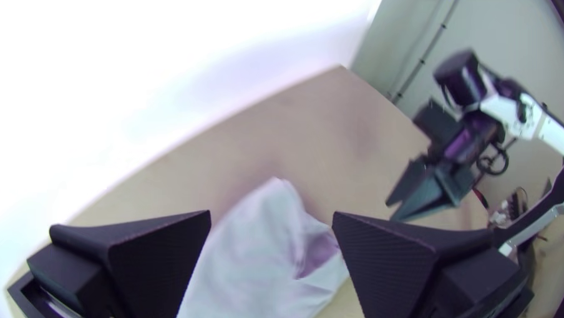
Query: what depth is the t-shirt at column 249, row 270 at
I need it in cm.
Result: 26.6
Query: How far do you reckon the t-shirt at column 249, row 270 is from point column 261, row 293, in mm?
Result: 38
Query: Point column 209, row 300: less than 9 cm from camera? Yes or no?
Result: no
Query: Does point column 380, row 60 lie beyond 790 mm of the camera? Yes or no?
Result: yes
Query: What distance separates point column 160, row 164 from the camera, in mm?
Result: 348
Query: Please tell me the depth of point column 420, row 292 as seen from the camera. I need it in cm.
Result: 4.2
